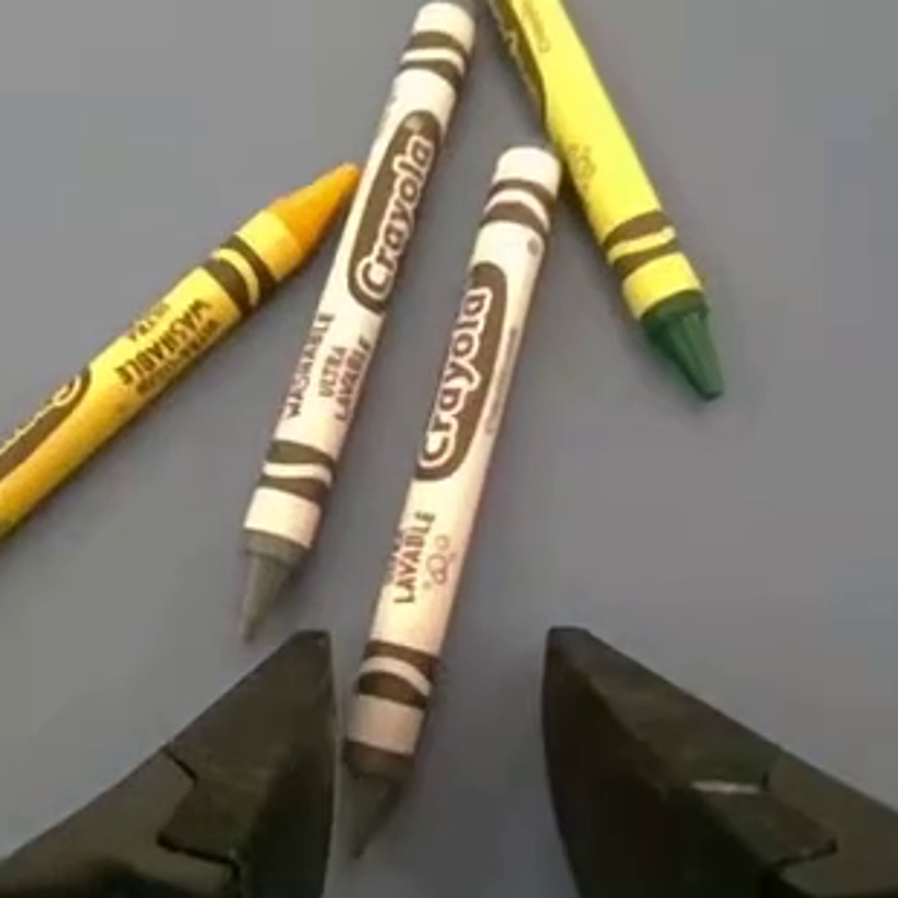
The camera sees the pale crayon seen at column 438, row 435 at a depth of 11 cm.
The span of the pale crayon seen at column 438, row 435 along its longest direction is 9 cm.
